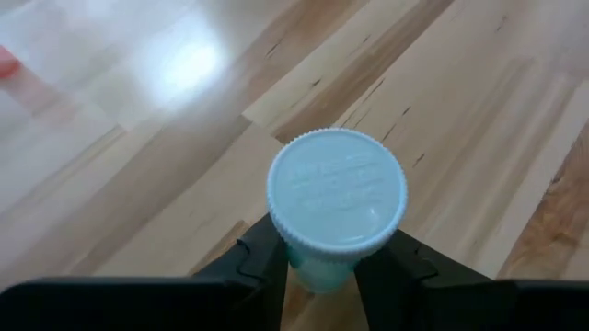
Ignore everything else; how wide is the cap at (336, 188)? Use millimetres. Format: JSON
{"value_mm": 28}

